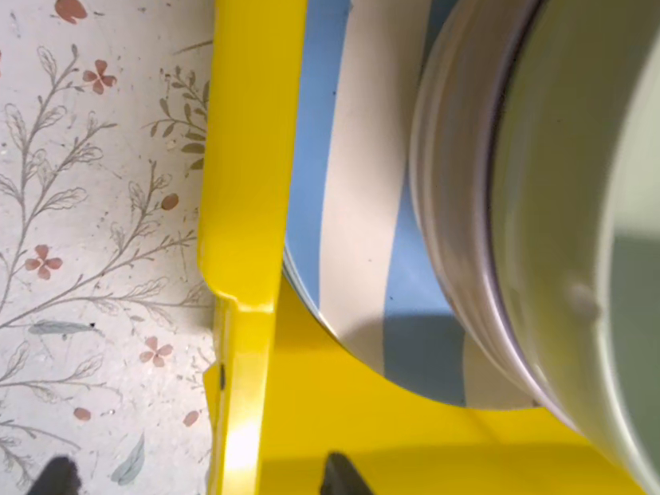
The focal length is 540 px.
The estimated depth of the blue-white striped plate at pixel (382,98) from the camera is 19.0 cm.
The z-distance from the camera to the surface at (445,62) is 15.0 cm.
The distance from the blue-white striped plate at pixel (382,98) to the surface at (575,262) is 10.0 cm.
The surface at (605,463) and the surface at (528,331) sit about 11.9 cm from each other.
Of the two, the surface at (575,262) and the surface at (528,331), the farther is the surface at (528,331).
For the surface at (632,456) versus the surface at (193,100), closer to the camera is the surface at (632,456).
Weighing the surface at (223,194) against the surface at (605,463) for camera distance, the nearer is the surface at (223,194).
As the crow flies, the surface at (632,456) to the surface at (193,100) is 16.5 cm.
